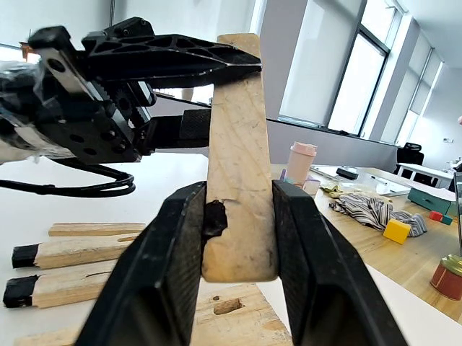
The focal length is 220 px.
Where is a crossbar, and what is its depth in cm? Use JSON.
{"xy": [235, 108], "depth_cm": 11.8}
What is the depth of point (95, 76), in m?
0.125
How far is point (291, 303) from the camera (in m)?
0.066
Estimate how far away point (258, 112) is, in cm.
11.6
